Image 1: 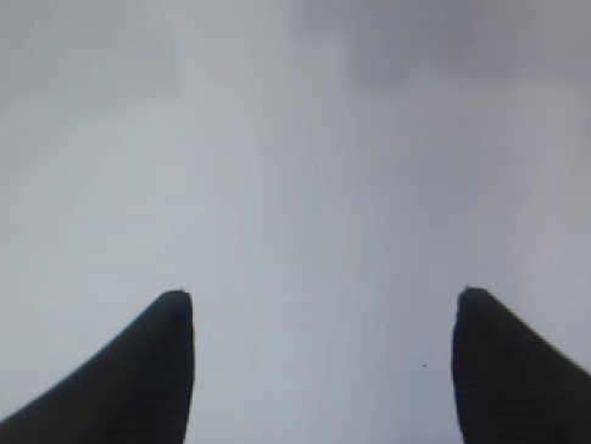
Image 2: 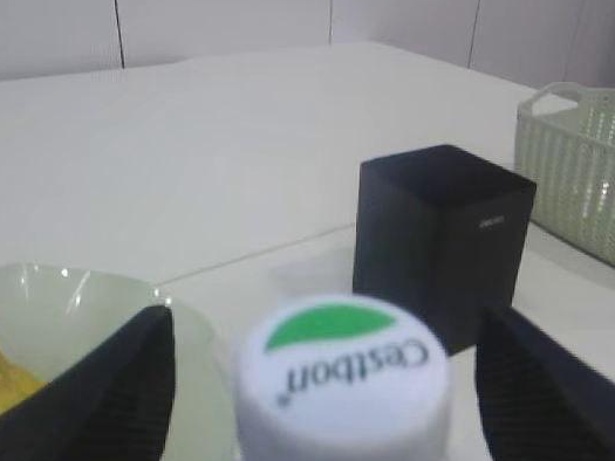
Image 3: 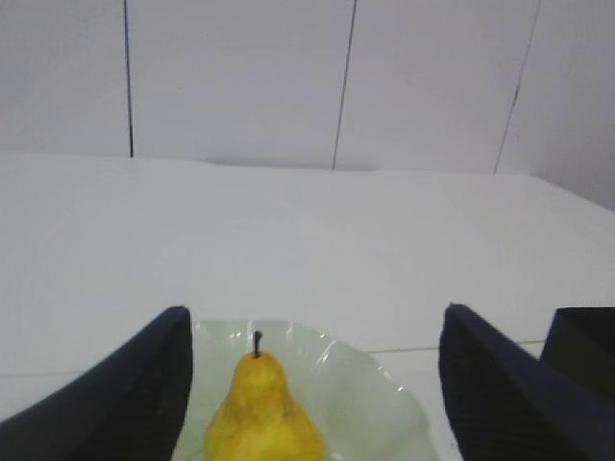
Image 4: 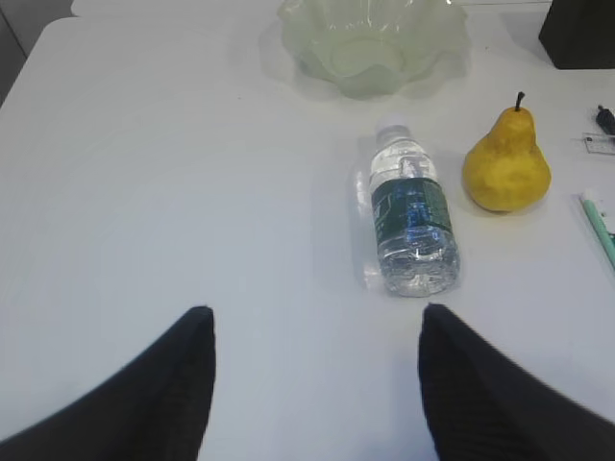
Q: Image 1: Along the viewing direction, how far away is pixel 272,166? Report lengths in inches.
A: 10.4 inches
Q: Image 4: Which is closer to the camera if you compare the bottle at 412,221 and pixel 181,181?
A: the bottle at 412,221
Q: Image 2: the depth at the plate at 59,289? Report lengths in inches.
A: 13.3 inches
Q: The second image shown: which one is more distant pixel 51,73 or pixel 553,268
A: pixel 51,73
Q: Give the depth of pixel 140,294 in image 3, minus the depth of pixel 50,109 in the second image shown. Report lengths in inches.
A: -8.9 inches
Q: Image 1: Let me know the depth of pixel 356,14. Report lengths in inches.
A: 9.8 inches
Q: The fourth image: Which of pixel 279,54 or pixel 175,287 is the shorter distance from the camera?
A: pixel 175,287
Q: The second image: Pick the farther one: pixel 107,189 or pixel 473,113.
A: pixel 473,113
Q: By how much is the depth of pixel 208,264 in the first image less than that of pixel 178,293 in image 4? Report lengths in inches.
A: 4.6 inches
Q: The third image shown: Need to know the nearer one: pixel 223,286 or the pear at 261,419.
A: the pear at 261,419
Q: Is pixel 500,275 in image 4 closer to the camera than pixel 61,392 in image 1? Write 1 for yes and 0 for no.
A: 0
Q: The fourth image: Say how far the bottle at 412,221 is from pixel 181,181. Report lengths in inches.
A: 9.2 inches
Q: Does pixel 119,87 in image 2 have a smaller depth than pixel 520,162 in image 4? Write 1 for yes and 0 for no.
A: 0
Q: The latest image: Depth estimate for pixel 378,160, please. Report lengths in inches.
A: 16.5 inches
